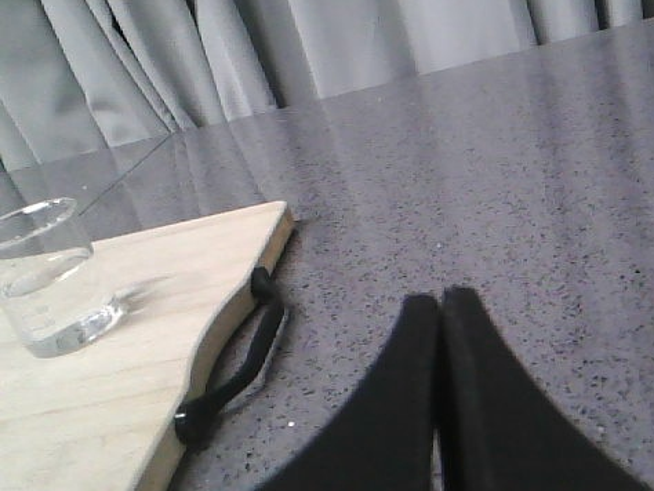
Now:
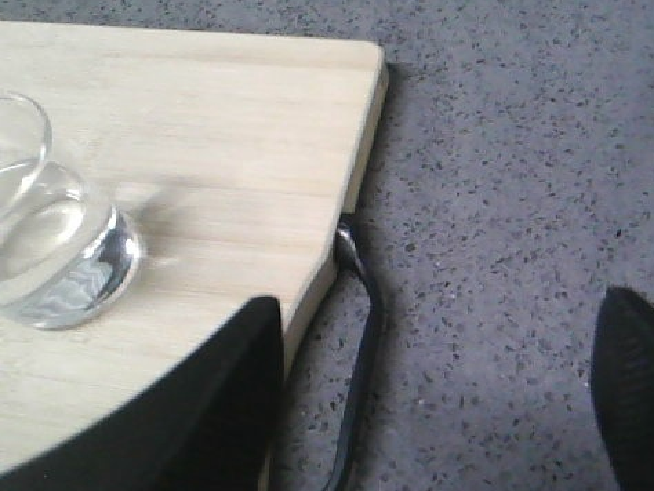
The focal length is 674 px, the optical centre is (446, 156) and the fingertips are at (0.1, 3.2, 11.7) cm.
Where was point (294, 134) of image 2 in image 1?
[227, 245]
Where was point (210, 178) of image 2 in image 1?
[174, 274]
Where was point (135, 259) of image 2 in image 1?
[118, 315]
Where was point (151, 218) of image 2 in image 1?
[133, 297]
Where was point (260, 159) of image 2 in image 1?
[205, 259]
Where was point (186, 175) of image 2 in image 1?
[160, 276]
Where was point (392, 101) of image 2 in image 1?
[299, 232]
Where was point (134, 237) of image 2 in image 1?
[119, 307]
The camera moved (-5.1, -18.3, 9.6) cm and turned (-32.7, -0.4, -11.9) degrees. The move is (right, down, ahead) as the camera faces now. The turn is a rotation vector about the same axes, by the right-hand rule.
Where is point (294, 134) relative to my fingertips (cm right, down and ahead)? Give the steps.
Match in image 1: (227, 245)
Lens distortion: small
Without the rotation = (227, 245) rotated by (32.7, 0.4, 11.9) degrees = (236, -213)
Shift in y = -213 - 134 = -347 px
Pixels from centre = -213 - 156 = -369 px
Depth = (focal length · move down - pixels from centre · move ahead) / shift = (674 · (-18.3) - (-369) · 9.6) / (-347) = (-12334.2 - (-3542.4)) / (-347) = -8791.8 / (-347) = 25.3 cm
Right of the camera = (x - centre x) · depth / focal length = (294 - 446) · 25.3 / 674 = -5.7 cm
Down from the camera = (y - centre y) · depth / focal length = (134 - 156) · 25.3 / 674 = -0.8 cm
Offset = (right, down, depth) - fingertips = (-5.7, -0.8, 25.3) - (0.1, 3.2, 11.7) = (-5.8, -4.0, 13.6) cm
Between the fingers? no
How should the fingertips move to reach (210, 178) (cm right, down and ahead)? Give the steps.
Match in image 1: (174, 274)
Lens distortion: small
Without the rotation = (174, 274) rotated by (32.7, 0.4, 11.9) degrees = (177, -191)
Shift in y = -191 - 178 = -369 px
Pixels from centre = -191 - 156 = -347 px
Depth = (focal length · move down - pixels from centre · move ahead) / shift = (674 · (-18.3) - (-347) · 9.6) / (-369) = (-12334.2 - (-3331.2)) / (-369) = -9003 / (-369) = 24.4 cm
Right of the camera = (x - centre x) · depth / focal length = (210 - 446) · 24.4 / 674 = -8.5 cm
Down from the camera = (y - centre y) · depth / focal length = (178 - 156) · 24.4 / 674 = 0.8 cm
Offset = (right, down, depth) - fingertips = (-8.5, 0.8, 24.4) - (0.1, 3.2, 11.7) = (-8.6, -2.4, 12.7) cm
Between the fingers? no
